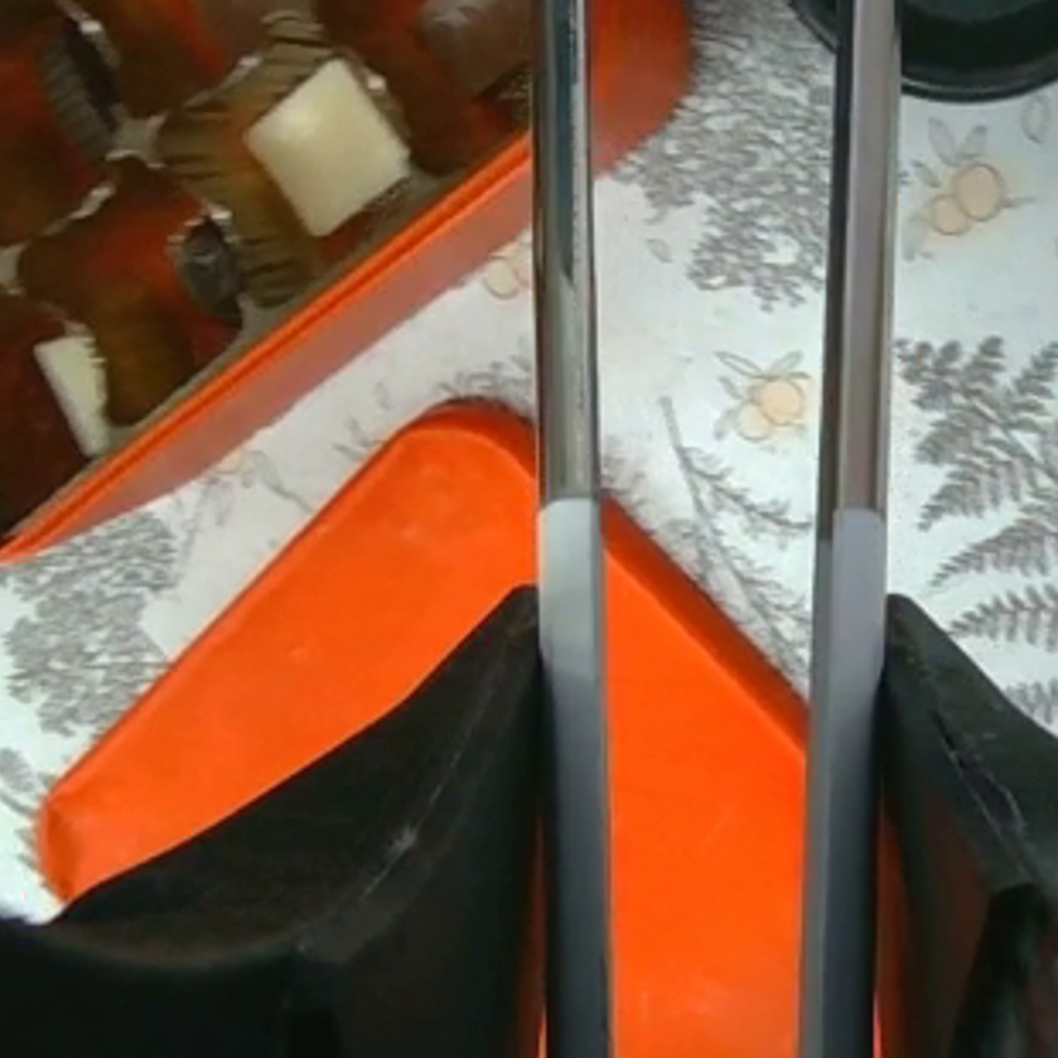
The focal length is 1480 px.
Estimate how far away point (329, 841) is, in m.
0.085
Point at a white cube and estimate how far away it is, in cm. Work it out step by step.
Pixel: (329, 141)
Edges: (290, 97), (370, 204)
Apparent span = √((370 - 290)² + (204 - 97)²) = 134 px
Actual span ≈ 2.7 cm
Distance = focal length · actual span / apparent span = 1480 · 2.7 / 134 = 29.8 cm
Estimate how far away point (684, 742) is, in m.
0.329
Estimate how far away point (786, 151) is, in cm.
30.2
